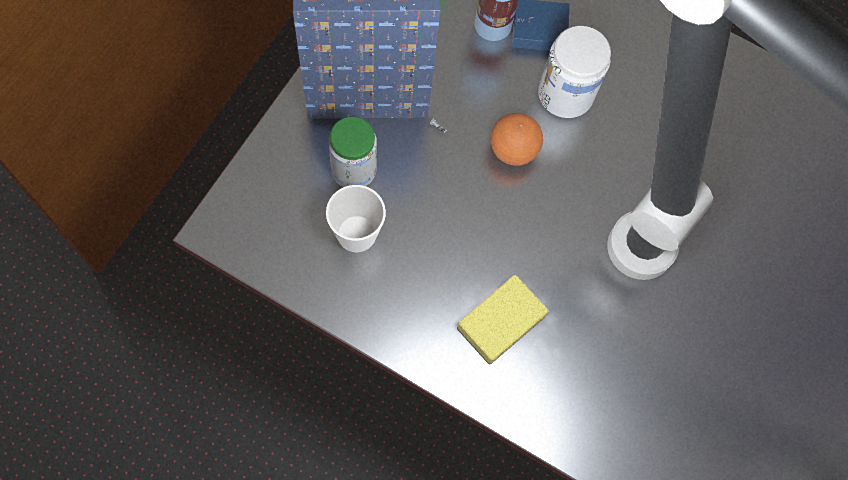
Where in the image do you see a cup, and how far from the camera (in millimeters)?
(355, 217), 1501 millimeters

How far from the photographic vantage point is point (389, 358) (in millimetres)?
1438

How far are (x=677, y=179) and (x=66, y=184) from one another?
1.165m

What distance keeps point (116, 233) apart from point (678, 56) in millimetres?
1491

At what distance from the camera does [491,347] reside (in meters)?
1.414

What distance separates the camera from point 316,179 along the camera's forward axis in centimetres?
152.2

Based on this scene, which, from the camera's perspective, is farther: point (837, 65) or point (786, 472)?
point (786, 472)

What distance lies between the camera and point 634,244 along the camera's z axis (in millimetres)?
1447

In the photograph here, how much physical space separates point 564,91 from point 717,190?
286 millimetres

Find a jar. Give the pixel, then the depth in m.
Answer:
(574, 71), 1.447 m

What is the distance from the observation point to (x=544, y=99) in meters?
1.558

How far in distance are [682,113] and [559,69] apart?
1.245 ft

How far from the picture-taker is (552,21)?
5.247 feet

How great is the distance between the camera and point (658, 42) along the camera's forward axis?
5.343ft

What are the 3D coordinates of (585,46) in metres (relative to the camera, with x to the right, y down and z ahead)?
(0.234, -0.280, 1.461)

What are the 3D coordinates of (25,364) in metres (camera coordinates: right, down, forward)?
(-0.846, 0.264, 2.144)

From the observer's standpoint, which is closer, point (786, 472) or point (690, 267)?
point (786, 472)

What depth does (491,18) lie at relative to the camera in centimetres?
155.5

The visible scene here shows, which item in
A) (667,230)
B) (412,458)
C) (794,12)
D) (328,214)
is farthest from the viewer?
(412,458)
